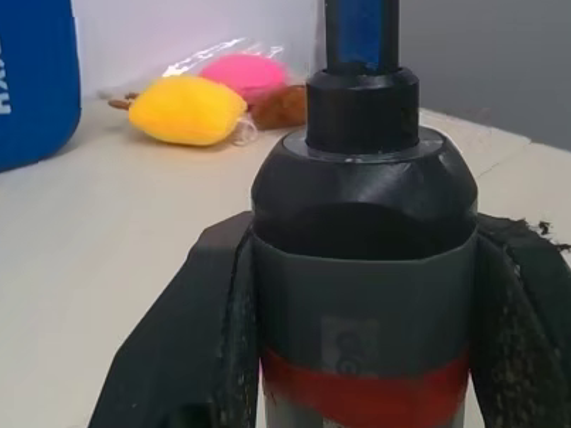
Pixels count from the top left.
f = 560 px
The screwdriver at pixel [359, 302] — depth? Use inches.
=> Close to 2.9 inches.
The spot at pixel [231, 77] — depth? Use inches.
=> Close to 22.3 inches.
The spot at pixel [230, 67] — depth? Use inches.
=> Close to 22.8 inches.
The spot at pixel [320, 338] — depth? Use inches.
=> Close to 3.1 inches.
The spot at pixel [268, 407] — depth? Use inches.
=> Close to 3.7 inches.
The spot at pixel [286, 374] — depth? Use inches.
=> Close to 3.3 inches.
